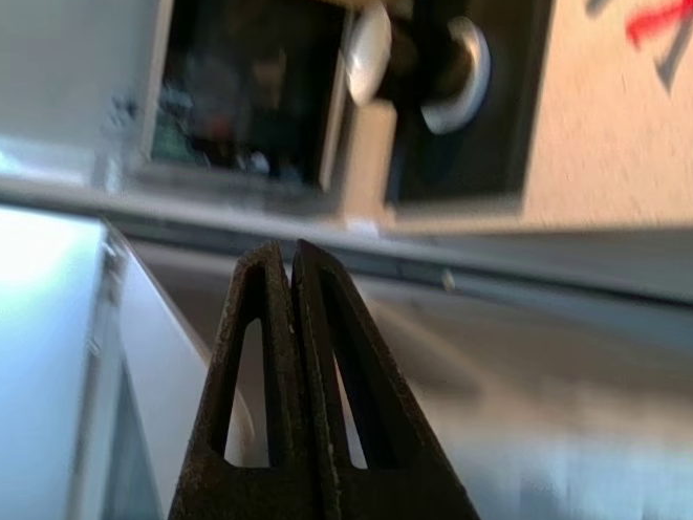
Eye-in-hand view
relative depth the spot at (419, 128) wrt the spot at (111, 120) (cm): -54.0
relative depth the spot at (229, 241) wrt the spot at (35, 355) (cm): 13.1
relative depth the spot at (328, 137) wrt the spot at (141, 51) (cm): -30.3
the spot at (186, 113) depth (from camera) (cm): 101.2
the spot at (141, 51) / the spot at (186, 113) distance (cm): 44.9
